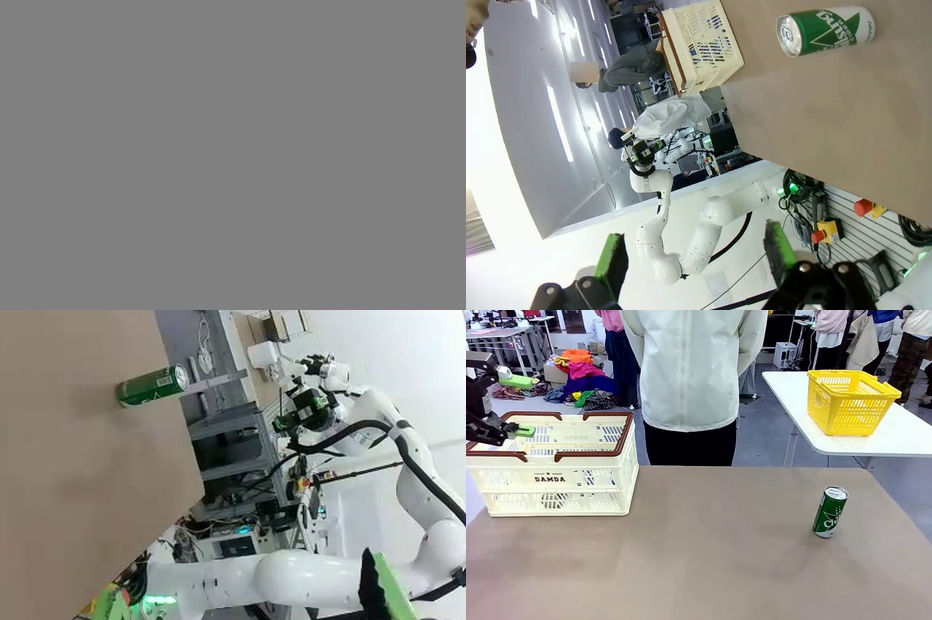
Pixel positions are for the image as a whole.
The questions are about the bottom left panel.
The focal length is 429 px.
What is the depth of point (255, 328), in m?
2.601
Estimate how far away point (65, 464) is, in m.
0.626
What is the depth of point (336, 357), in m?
4.117
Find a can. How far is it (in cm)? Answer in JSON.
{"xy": [154, 386], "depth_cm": 75.9}
